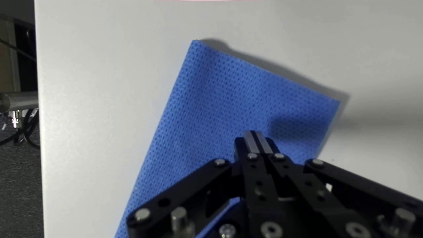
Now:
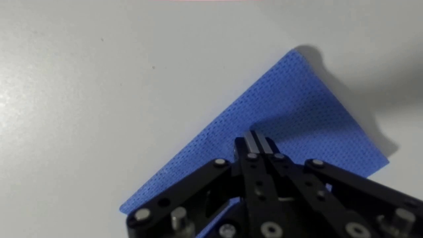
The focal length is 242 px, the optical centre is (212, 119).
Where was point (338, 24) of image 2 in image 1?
out of view
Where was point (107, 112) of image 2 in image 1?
hidden
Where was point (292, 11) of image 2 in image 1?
out of view
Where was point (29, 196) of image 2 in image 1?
out of view
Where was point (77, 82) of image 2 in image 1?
hidden
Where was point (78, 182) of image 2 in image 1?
out of view
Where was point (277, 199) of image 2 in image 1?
on the gripper
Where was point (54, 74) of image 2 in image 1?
hidden
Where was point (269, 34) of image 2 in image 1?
out of view
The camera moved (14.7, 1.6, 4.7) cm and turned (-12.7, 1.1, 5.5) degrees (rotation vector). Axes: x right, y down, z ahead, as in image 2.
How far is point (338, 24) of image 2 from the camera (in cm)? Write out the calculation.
Same point in image 1: out of view, so can't triangulate
Estimated depth ≈ 17.1 cm
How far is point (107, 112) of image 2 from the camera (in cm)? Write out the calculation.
Same point in image 1: hidden, so can't triangulate
Estimated depth ≈ 18.5 cm
